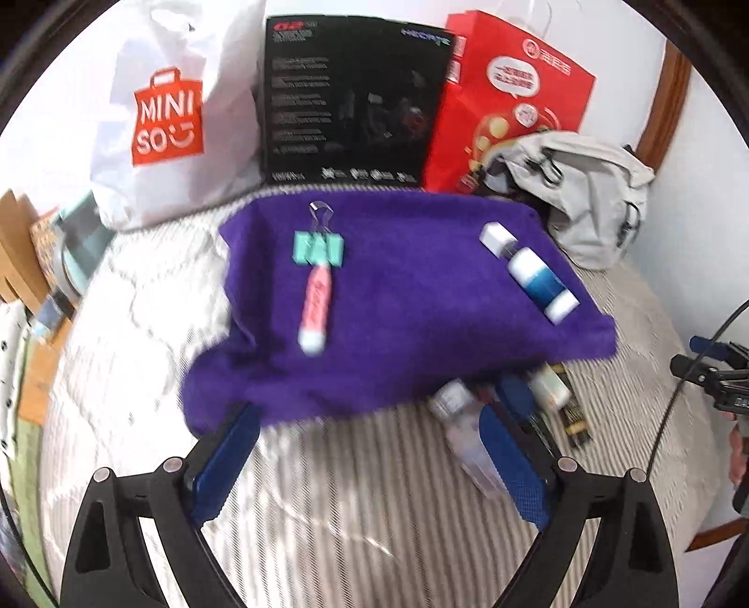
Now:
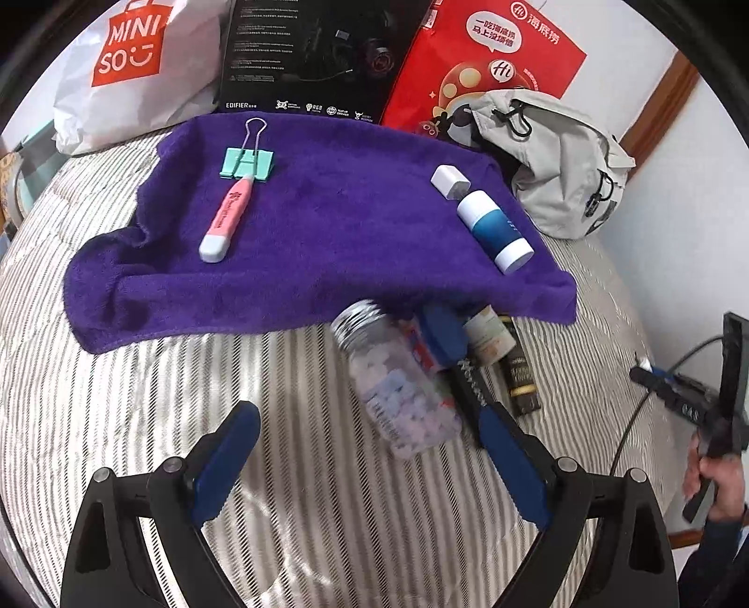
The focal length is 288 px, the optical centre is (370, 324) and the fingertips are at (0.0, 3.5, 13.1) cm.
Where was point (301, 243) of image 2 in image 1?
[387, 329]
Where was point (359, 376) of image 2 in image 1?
[454, 441]
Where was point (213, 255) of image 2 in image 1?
[316, 351]
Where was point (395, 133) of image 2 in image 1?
[442, 197]
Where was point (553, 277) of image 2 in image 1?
[596, 323]
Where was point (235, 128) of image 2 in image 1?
[298, 211]
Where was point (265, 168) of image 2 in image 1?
[337, 253]
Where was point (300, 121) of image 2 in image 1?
[358, 198]
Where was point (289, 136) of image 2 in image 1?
[350, 214]
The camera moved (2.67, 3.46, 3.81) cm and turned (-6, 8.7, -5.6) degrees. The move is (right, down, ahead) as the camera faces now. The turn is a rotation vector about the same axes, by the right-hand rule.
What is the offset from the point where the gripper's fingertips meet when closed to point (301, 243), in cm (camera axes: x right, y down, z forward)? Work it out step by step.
Same point in image 1: (387, 329)
Lens distortion: too large to triangulate
Depth: about 18.5 cm
Right of the camera: about -4.7 cm
Down from the camera: about -5.5 cm
Offset = (right, down, depth) - fingertips = (-4.7, -5.5, 18.5) - (0.0, 3.5, 13.1) = (-4.7, -9.0, 5.4) cm
If I closed now, would that point be between the fingertips? no
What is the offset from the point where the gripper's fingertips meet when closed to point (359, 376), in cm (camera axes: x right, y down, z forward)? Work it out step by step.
Same point in image 1: (454, 441)
Lens distortion: too large to triangulate
Depth: about 14.2 cm
Right of the camera = (x - centre x) * depth / focal length = (359 - 370) * 14.2 / 288 = -0.5 cm
Down from the camera = (y - centre y) * depth / focal length = (376 - 324) * 14.2 / 288 = 2.6 cm
Offset = (right, down, depth) - fingertips = (-0.5, 2.6, 14.2) - (0.0, 3.5, 13.1) = (-0.5, -0.9, 1.1) cm
If I closed now, would that point be between the fingertips? maybe
